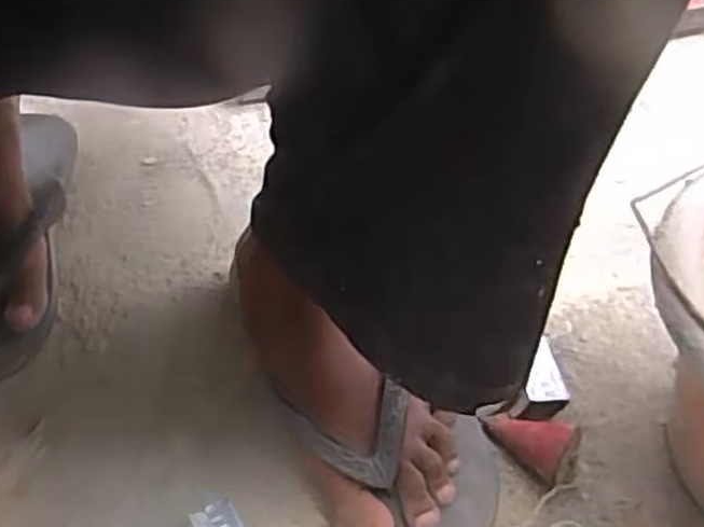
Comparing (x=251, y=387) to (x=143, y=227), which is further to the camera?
(x=143, y=227)

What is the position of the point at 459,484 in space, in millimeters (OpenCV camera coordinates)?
(61, 132, 481)

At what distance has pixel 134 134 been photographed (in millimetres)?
698

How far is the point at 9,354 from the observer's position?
1.679ft

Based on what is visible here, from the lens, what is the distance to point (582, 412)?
0.560m

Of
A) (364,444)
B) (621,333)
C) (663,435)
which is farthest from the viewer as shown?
(621,333)

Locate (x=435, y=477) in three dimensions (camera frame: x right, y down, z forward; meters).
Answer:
(0.046, 0.128, 0.477)

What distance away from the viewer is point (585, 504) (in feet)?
1.681

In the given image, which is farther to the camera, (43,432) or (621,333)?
(621,333)

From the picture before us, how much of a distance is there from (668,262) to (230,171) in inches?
14.21

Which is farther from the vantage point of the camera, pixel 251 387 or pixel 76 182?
pixel 76 182

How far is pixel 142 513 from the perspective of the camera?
18.13 inches

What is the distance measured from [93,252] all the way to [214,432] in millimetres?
190

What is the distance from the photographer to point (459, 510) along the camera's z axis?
473 millimetres

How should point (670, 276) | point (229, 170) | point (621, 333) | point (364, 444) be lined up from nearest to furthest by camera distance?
point (670, 276), point (364, 444), point (621, 333), point (229, 170)

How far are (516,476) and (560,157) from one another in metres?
0.269

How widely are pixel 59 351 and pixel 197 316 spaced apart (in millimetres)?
102

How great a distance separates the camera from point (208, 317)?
1.837ft

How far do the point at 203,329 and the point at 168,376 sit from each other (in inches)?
1.76

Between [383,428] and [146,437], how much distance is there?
153 mm

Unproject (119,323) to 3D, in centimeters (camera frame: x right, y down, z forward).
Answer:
(-17.0, 4.4, 54.9)

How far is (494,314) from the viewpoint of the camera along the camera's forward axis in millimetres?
342

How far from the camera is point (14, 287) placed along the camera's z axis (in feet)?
1.712
